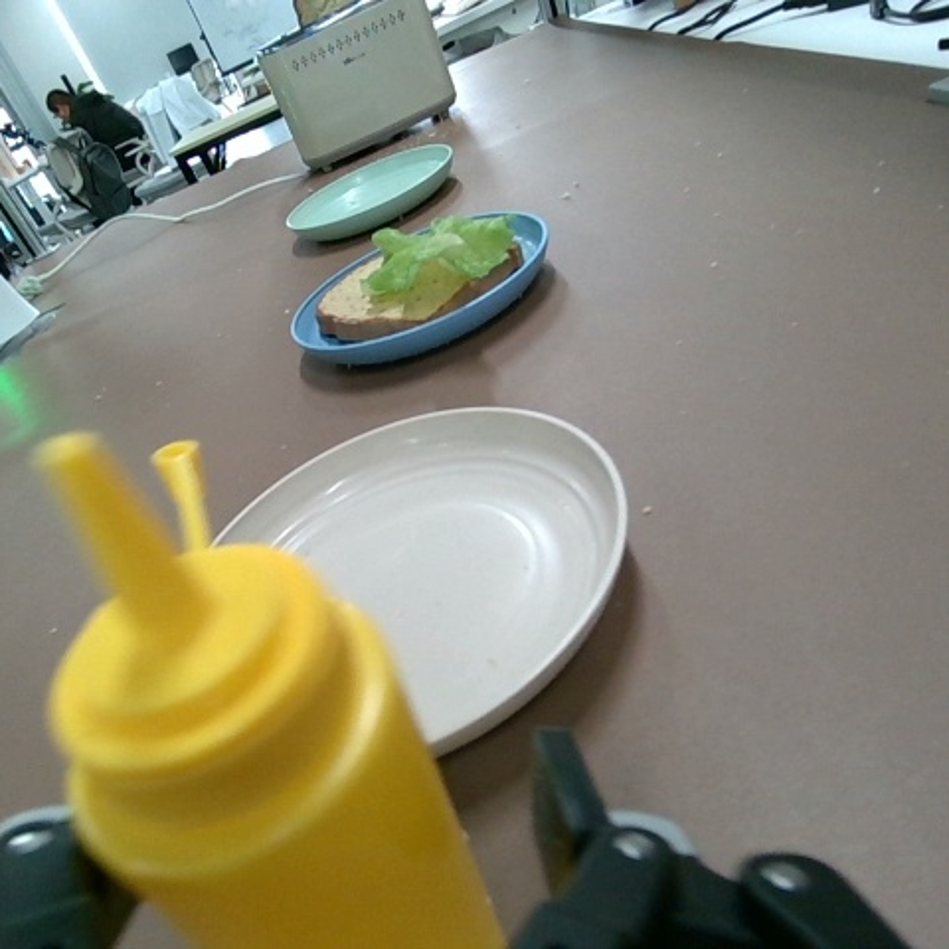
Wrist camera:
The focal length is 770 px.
> Measure the gap from the fingertips to the yellow bottle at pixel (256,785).
0.070 m
> Compute the distance along the gripper's forward axis from the finger tips to the lettuce.
0.388 m
> In the wrist cam, what up/down offset separates the end effector's pointing axis from the lettuce?
up 0.175 m
> How far laterally do the gripper fingers have to travel to be aligned with the lettuce?
right 0.049 m
